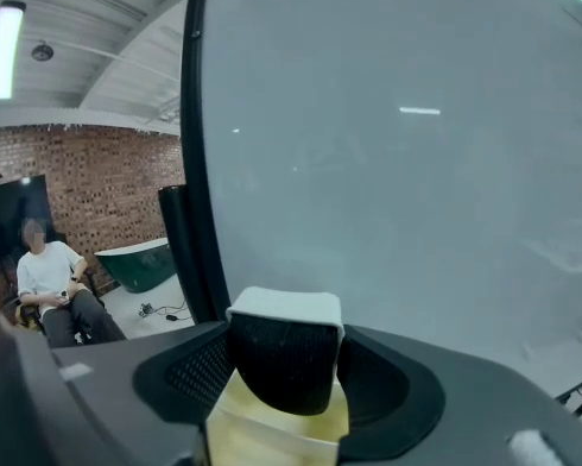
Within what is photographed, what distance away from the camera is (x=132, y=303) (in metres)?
1.61

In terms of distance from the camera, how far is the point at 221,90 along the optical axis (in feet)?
0.27

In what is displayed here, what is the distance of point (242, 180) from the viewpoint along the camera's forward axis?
0.314 ft

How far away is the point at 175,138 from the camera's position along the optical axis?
9.068 feet

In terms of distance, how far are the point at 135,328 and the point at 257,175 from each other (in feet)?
6.83

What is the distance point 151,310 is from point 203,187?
217.7cm

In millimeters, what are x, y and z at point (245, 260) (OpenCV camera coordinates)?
(-29, 18, 112)

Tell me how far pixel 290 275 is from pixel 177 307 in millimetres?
2049

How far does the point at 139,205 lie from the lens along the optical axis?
7.529 ft

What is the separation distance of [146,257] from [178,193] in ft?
8.37

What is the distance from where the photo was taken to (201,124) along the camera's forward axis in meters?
0.09

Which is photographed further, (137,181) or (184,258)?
(137,181)

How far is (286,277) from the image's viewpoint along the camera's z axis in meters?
0.11

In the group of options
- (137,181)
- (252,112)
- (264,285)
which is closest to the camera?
(252,112)

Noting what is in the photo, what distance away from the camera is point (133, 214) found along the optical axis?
2214 mm

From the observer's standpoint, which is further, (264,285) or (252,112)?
(264,285)

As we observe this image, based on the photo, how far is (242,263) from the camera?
0.11m

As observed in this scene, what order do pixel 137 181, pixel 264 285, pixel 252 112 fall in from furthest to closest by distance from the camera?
1. pixel 137 181
2. pixel 264 285
3. pixel 252 112

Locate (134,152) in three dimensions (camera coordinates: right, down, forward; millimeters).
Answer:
(-2421, -1275, 2120)

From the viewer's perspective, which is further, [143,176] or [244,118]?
[143,176]

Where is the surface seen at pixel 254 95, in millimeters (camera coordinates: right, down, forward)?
(-18, -71, 79)

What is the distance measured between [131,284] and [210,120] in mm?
2732

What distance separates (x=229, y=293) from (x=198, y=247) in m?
0.04
